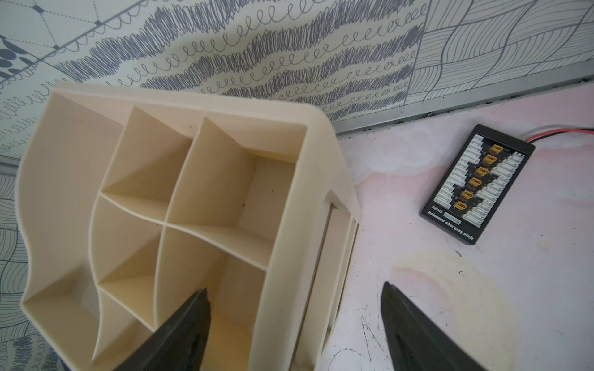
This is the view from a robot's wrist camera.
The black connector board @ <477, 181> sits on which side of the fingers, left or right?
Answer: Right.
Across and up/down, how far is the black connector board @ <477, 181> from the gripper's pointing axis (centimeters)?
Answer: Right: 23.9 centimeters and down: 3.3 centimeters.
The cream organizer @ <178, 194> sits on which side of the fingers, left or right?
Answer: Left.
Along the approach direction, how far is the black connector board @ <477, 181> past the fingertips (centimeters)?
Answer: 18.3 centimeters.
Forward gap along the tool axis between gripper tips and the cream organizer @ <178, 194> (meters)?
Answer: 0.019 meters.
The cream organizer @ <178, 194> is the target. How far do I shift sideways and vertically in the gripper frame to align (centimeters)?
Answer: Left: 5.3 centimeters and up: 4.1 centimeters.
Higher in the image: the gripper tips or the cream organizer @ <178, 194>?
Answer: The cream organizer @ <178, 194>.
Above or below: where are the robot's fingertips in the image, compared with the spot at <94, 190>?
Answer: Below.
